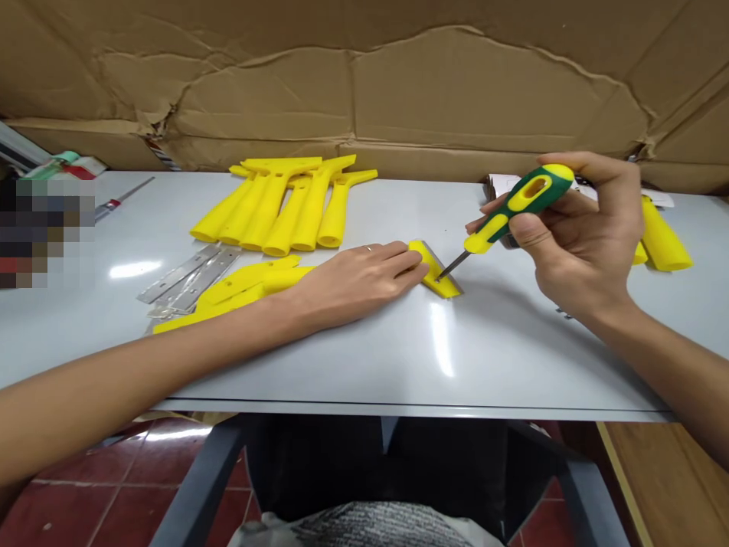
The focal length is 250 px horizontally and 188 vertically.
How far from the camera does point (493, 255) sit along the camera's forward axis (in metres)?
0.278

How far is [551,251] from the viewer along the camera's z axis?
5.88 inches

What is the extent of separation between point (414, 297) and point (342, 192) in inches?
8.51

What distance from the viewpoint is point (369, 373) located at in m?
0.222

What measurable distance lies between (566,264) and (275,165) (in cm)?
36.7

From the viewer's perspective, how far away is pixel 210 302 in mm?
274

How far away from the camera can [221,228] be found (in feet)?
0.988

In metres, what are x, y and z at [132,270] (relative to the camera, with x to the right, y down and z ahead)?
(-0.260, -0.005, 0.305)

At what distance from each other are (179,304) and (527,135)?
0.499 m

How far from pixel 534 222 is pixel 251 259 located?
0.288 meters

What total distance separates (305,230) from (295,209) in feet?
0.147

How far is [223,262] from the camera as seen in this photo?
30.2 centimetres

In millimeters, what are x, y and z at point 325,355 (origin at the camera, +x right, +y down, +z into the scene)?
(-35, 101, 233)

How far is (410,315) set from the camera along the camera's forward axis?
0.807 feet

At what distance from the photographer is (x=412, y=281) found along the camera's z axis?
0.214m

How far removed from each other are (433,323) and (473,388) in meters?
0.079

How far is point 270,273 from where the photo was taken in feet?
0.929

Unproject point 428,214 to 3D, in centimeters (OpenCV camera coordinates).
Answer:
(8.7, -10.6, 32.2)
